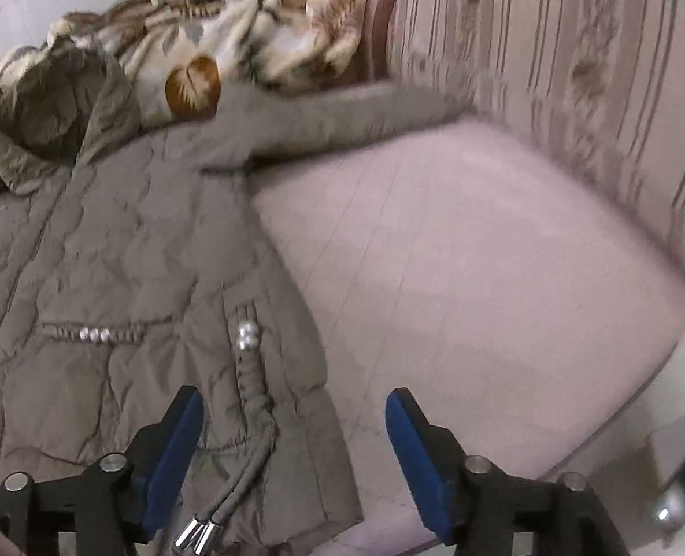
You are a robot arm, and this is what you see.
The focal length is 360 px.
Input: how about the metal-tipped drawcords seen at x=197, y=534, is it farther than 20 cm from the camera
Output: nope
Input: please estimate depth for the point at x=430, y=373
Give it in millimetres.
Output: The point at x=430, y=373 sits about 213 mm away.
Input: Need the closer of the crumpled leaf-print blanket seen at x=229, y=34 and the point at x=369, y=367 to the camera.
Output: The point at x=369, y=367, by the look of it.
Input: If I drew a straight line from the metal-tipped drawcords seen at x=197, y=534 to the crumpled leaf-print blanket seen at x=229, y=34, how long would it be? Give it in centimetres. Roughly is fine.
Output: Roughly 74 cm.
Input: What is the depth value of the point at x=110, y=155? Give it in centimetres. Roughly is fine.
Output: The depth is 46 cm.
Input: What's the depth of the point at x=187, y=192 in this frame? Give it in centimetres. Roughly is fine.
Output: It's about 32 cm away.
